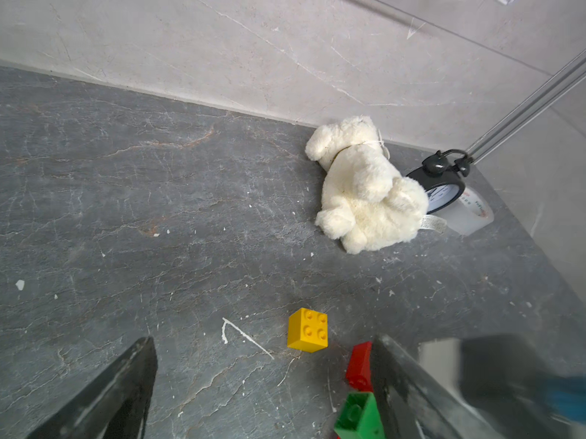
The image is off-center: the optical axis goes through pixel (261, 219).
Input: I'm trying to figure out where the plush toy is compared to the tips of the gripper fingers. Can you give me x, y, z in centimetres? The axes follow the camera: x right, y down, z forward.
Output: 16.2, -5.1, 27.0
